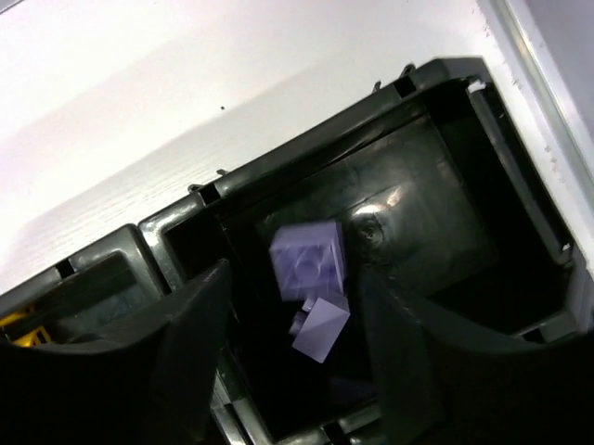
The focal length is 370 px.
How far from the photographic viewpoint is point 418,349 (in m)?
0.076

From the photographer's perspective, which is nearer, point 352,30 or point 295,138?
point 295,138

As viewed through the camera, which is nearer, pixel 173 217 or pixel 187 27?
pixel 173 217

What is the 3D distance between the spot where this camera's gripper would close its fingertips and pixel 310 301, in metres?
0.055

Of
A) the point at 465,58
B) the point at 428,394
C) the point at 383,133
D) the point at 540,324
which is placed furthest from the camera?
the point at 383,133

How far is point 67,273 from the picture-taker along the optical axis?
15.6 cm

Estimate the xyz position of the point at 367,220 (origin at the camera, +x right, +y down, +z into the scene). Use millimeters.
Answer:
(44, -1, 222)

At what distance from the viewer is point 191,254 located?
6.55 inches

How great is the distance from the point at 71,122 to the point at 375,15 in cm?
20.4

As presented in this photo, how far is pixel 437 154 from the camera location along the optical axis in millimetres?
217

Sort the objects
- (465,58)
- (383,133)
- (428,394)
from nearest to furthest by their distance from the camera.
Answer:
(428,394) < (465,58) < (383,133)

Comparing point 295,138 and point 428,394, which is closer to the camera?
point 428,394

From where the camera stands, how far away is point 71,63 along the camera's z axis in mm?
234

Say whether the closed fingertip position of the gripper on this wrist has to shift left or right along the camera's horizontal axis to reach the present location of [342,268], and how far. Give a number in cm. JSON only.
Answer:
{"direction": "right", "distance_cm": 2.6}

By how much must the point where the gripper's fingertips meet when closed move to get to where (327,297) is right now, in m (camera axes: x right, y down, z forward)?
(0.018, 0.020, 0.048)

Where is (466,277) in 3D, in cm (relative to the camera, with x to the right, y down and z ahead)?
(10.3, 3.4, 21.7)

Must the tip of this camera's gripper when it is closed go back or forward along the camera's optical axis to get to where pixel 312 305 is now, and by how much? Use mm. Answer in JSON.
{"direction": "forward", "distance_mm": 48}

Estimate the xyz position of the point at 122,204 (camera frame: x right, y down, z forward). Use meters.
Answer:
(-0.110, -0.011, 0.235)

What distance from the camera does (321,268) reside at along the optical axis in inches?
7.66

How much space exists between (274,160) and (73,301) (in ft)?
0.586

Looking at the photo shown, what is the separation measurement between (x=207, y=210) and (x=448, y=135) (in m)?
0.142

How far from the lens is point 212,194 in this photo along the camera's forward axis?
153 millimetres

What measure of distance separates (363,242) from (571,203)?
0.130 metres

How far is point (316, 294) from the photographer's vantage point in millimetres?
198

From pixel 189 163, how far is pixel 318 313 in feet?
0.400

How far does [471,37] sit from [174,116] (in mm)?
187

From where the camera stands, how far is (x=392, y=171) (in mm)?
219
